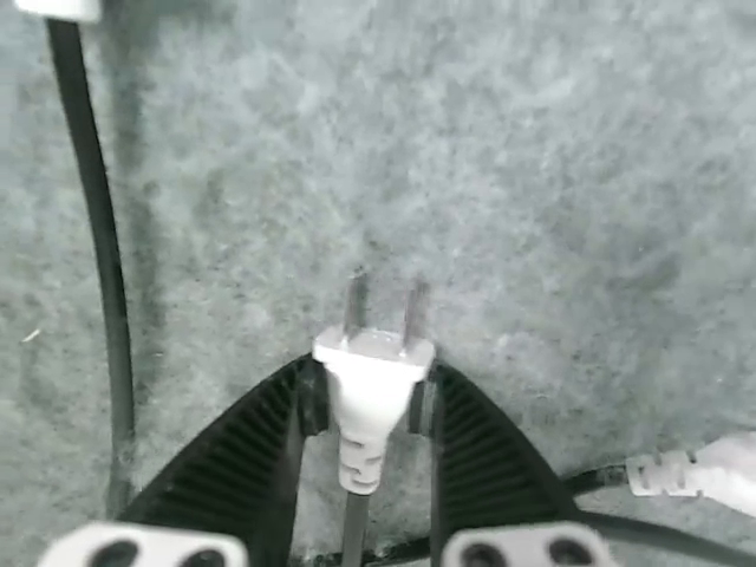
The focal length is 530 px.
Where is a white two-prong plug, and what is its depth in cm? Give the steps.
Pixel: (376, 366)
Edges: (316, 359), (409, 400)
Apparent size = sqrt((409 - 316)^2 + (400 - 359)^2) = 102 px
Actual size: about 2.2 cm
Depth = focal length * actual size / apparent size = 530 * 2.2 / 102 = 11.4 cm
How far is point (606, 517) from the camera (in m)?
0.14
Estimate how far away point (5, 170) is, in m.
0.11
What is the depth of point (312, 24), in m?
0.09
